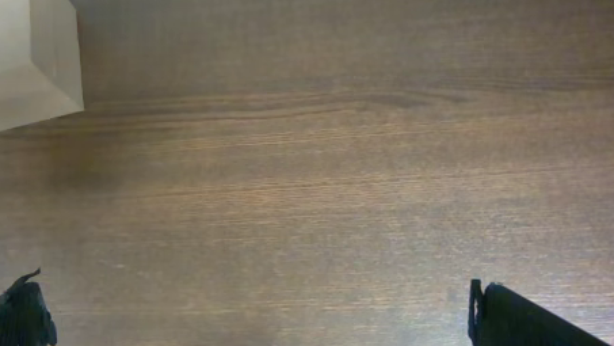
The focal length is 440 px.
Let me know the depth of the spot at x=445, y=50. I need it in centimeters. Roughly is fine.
46cm
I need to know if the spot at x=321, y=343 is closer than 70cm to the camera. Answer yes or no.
yes
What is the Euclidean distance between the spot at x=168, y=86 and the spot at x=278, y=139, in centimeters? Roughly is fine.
13cm
